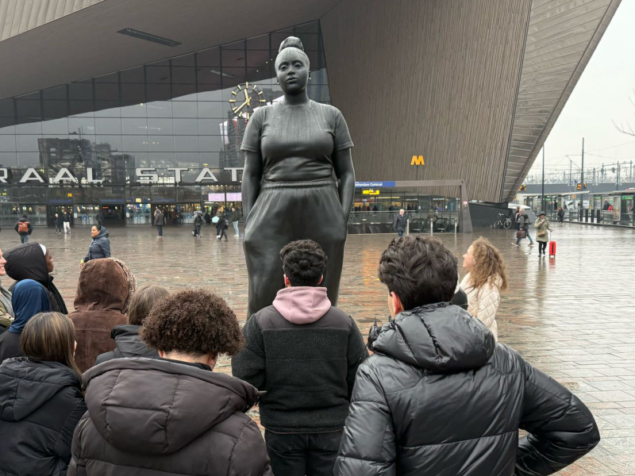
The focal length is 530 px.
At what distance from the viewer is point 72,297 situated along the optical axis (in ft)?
31.5

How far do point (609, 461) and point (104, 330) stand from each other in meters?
3.40

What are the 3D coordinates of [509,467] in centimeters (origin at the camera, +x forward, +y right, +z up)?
(174, 62, -74)

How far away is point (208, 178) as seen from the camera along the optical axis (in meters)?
38.8

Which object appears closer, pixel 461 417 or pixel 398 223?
pixel 461 417

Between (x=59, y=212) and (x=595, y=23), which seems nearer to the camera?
(x=595, y=23)

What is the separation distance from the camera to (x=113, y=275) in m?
3.30

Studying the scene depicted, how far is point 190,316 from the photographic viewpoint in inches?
74.7

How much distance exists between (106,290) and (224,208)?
36272 millimetres

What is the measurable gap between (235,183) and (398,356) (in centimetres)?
3819

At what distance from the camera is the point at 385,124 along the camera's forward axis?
31.7 m

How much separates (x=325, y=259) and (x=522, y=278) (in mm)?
10455

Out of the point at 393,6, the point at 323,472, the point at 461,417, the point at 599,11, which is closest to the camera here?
the point at 461,417

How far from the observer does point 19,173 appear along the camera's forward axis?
37.9m

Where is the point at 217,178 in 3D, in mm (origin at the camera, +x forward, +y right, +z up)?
(38952, -7293, 4382)

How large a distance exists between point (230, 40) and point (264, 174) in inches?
1366

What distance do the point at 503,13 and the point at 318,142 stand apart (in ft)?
76.6

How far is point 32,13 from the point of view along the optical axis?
911 inches

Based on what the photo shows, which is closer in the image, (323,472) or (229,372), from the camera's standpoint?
(323,472)

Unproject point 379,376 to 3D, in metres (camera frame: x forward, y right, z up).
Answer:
(1.69, 0.20, -0.44)

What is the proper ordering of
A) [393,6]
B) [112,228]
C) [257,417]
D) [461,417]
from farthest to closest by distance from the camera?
[112,228], [393,6], [257,417], [461,417]

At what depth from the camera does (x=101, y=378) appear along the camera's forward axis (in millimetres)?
1631

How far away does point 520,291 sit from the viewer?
10336 mm
